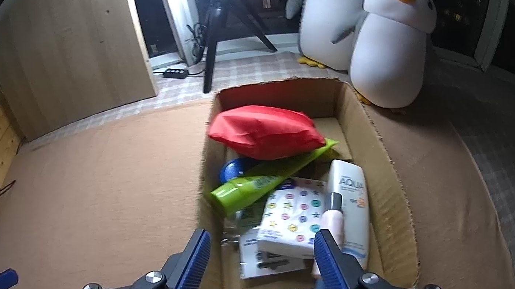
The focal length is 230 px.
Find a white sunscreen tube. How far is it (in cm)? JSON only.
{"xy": [346, 180], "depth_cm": 21.3}
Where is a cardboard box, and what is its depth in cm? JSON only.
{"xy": [328, 100], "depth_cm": 28.5}
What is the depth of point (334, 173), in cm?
22.2
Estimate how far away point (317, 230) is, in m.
0.180
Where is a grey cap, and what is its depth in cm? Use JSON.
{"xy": [334, 203], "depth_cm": 18.6}
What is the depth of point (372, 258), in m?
0.192
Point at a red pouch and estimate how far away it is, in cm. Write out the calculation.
Pixel: (256, 132)
Endpoints: (210, 125), (325, 141)
Size in the image = √((325 − 210)² + (141 − 125)²) = 116 px
True size ≈ 10.3 cm
Distance = focal length × true size ÷ size in the image = 230 × 10.3 ÷ 116 = 20.4 cm
